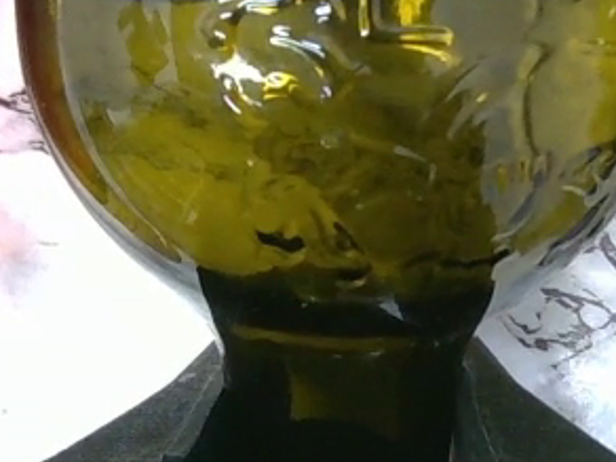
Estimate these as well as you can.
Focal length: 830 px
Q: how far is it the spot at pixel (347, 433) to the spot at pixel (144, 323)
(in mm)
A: 80 mm
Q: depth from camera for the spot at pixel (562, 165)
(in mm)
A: 76 mm
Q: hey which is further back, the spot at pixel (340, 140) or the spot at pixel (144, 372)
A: The spot at pixel (144, 372)
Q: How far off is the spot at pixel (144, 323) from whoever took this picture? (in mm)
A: 163 mm
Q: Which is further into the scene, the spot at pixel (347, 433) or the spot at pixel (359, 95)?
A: The spot at pixel (347, 433)
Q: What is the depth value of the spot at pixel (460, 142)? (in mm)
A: 72 mm
